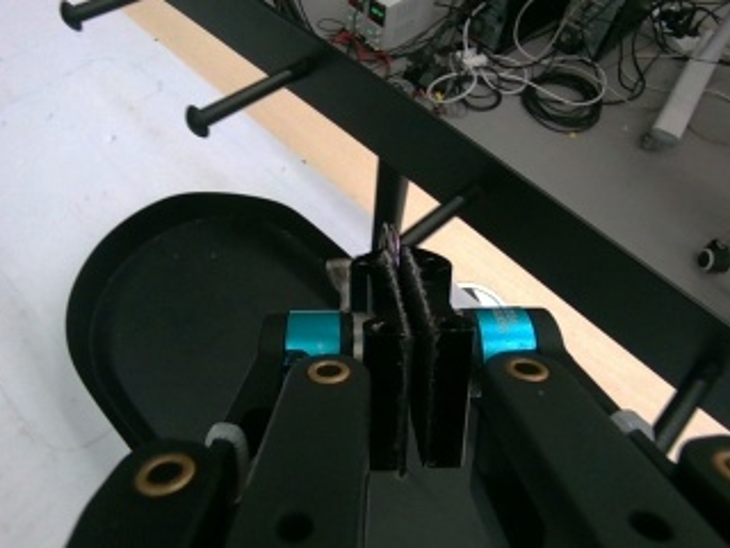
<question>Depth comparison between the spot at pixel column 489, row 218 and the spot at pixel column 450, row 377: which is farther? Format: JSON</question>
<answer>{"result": "spot at pixel column 489, row 218"}</answer>
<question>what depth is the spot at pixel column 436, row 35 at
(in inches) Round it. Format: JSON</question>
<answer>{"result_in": 59}</answer>
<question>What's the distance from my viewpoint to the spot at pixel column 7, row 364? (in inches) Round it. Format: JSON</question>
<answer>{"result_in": 11}</answer>
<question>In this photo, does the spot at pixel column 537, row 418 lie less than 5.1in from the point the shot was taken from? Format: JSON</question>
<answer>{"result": true}</answer>
